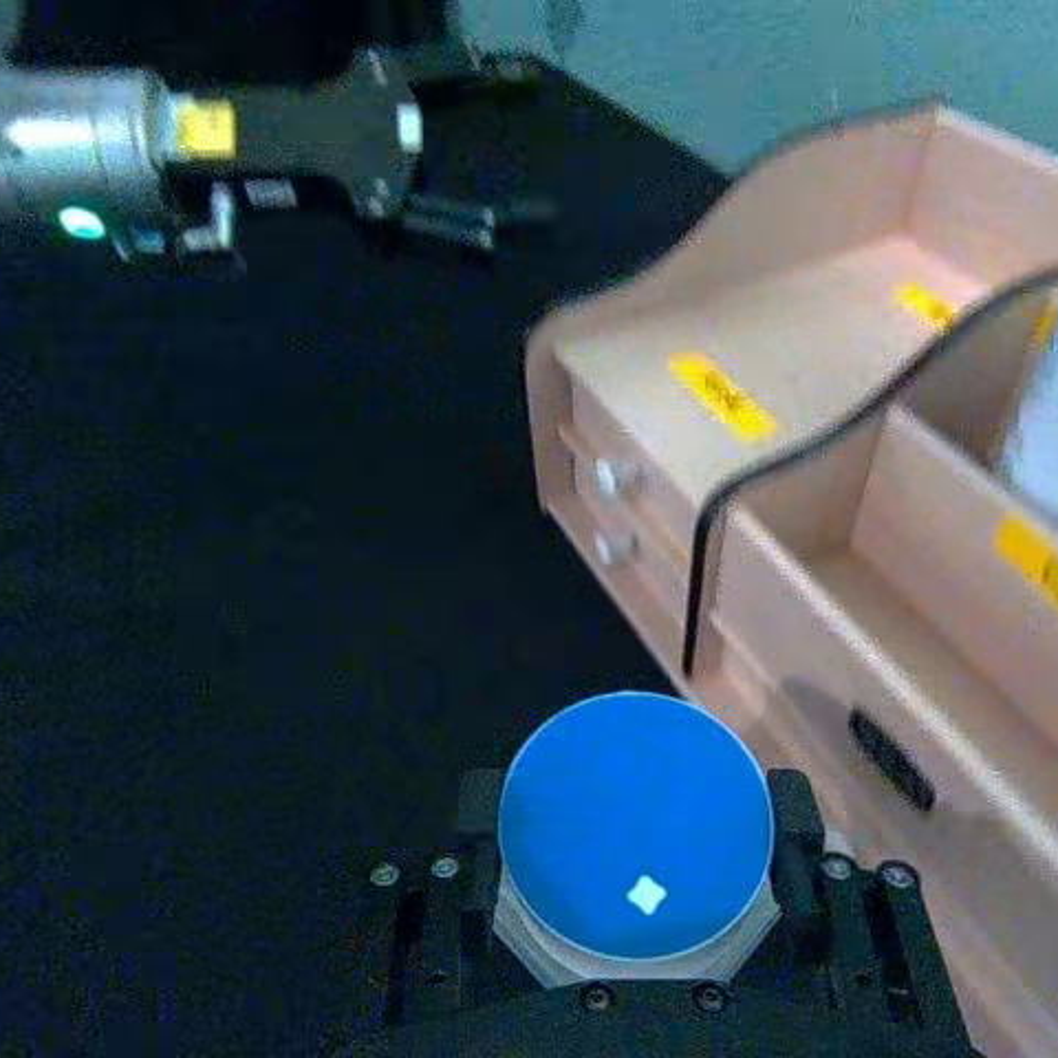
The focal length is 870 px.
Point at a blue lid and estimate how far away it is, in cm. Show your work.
Position in the image: (635, 803)
Opposite edges: (637, 693), (637, 957)
Apparent size = 957 − 693 = 264 px
Actual size ≈ 4.5 cm
Depth = focal length × actual size / apparent size = 870 × 4.5 / 264 = 14.8 cm
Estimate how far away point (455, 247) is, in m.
0.333
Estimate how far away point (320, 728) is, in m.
0.304
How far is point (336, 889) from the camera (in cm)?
26.5
